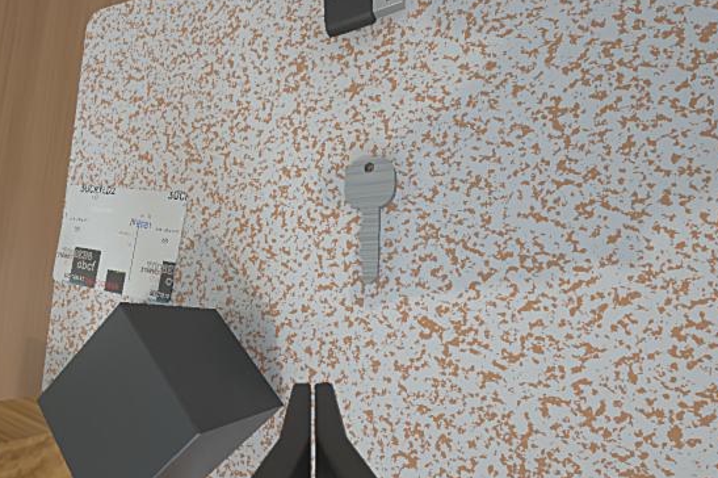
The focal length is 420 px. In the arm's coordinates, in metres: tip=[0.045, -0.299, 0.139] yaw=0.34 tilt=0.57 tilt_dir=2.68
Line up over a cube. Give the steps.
Cube: at (154, 406)
Spot straight below the gripper: (374, 385)
Gap right in the picture ≈ -0.056 m
Gap up in the picture ≈ -0.002 m
Picture right, in the arm's axes = (cos(yaw), sin(yaw)) = (cos(0.34), sin(0.34)) = (0.943, 0.333)
Picture up, in the arm's axes = (-sin(yaw), cos(yaw)) = (-0.333, 0.943)
Move = gap right × picture right + gap up × picture up = -0.056 × (0.943, 0.333) + (-0.002) × (-0.333, 0.943) = (-0.052, -0.021) m
New position = tip + move = (0.045, -0.299) + (-0.052, -0.021) = (-0.007, -0.320) m
Distance to move = √((-0.052)² + (-0.021)²) = 0.056 m
Lined up already (within 0.02 m)? 0.056 ≥ 0.02, so no
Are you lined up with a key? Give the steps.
Key: at (370, 204)
Spot straight below the gripper: (374, 385)
Gap right in the picture ≈ 0.000 m
Gap up in the picture ≈ 0.069 m
Picture right, in the arm's axes = (cos(yaw), sin(yaw)) = (cos(0.34), sin(0.34)) = (0.943, 0.333)
Picture up, in the arm's axes = (-sin(yaw), cos(yaw)) = (-0.333, 0.943)
Move = gap right × picture right + gap up × picture up = 0.000 × (0.943, 0.333) + 0.069 × (-0.333, 0.943) = (-0.023, 0.065) m
New position = tip + move = (0.045, -0.299) + (-0.023, 0.065) = (0.022, -0.234) m
Distance to move = √((-0.023)² + 0.065²) = 0.069 m
Lined up (within 0.02 m)? 0.069 ≥ 0.02, so no
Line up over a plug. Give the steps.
Plug: at (362, 4)
Spot straight below the gripper: (374, 385)
Gap right in the picture ≈ -0.001 m
Gap up in the picture ≈ 0.148 m
Picture right, in the arm's axes = (cos(yaw), sin(yaw)) = (cos(0.34), sin(0.34)) = (0.943, 0.333)
Picture up, in the arm's axes = (-sin(yaw), cos(yaw)) = (-0.333, 0.943)
Move = gap right × picture right + gap up × picture up = -0.001 × (0.943, 0.333) + 0.148 × (-0.333, 0.943) = (-0.050, 0.139) m
New position = tip + move = (0.045, -0.299) + (-0.050, 0.139) = (-0.005, -0.160) m
Distance to move = √((-0.050)² + 0.139²) = 0.148 m
Lined up already (within 0.02 m)? 0.148 ≥ 0.02, so no
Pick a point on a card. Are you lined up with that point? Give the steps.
Card: at (121, 240)
Spot straight below the gripper: (374, 385)
Gap right in the picture ≈ -0.133 m
Gap up in the picture ≈ 0.067 m
Picture right, in the arm's axes = (cos(yaw), sin(yaw)) = (cos(0.34), sin(0.34)) = (0.943, 0.333)
Picture up, in the arm's axes = (-sin(yaw), cos(yaw)) = (-0.333, 0.943)
Move = gap right × picture right + gap up × picture up = -0.133 × (0.943, 0.333) + 0.067 × (-0.333, 0.943) = (-0.148, 0.019) m
New position = tip + move = (0.045, -0.299) + (-0.148, 0.019) = (-0.103, -0.280) m
Distance to move = √((-0.148)² + 0.019²) = 0.149 m
Lined up (within 0.02 m)? 0.149 ≥ 0.02, so no
